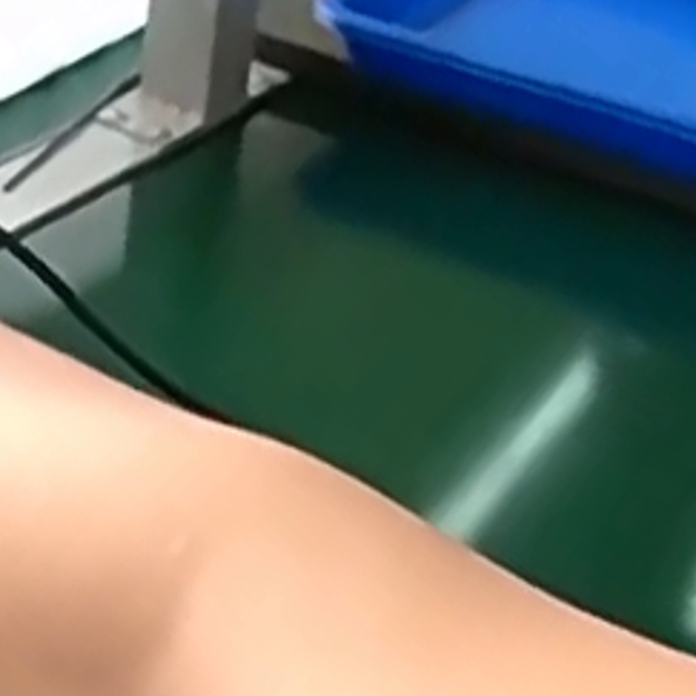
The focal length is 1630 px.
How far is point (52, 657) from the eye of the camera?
300mm

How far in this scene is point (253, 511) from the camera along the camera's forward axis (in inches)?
11.46

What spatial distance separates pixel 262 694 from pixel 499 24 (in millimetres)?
706

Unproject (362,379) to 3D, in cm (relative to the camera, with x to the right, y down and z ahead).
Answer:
(0.7, 1.5, 82.0)

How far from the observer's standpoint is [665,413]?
0.773 meters

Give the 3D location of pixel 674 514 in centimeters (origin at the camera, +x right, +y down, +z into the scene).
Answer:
(15.1, 7.6, 79.5)

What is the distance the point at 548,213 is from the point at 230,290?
0.524 ft

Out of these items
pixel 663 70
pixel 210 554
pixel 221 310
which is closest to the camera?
pixel 210 554

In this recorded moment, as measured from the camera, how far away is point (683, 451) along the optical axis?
2.556 ft

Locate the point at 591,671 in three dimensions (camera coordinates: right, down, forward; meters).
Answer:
(0.040, 0.054, 0.285)

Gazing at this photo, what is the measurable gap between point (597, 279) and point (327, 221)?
13.1cm

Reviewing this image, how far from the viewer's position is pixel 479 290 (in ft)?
2.577

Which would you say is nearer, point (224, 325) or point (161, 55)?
point (161, 55)

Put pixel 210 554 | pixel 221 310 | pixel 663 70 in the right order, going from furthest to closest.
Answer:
1. pixel 663 70
2. pixel 221 310
3. pixel 210 554

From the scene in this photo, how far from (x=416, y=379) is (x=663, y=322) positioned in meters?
0.126

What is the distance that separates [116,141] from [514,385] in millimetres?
226

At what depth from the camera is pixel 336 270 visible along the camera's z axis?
806mm

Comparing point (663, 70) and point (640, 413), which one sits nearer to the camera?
point (640, 413)

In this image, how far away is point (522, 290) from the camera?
0.777m

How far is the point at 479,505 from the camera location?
828mm

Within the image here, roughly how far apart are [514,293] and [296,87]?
14.5cm

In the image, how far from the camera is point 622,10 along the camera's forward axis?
922 mm

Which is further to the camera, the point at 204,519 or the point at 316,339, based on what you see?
the point at 316,339
